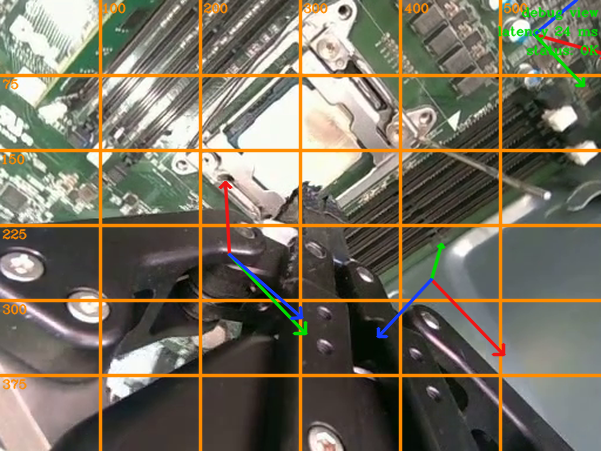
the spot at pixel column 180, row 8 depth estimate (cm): 17.5
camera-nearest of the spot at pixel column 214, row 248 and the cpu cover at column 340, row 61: spot at pixel column 214, row 248
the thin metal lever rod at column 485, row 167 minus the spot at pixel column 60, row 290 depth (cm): 14.5
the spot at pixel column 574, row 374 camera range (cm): 15.8
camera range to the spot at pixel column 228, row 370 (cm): 7.4
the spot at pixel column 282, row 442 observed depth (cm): 5.9
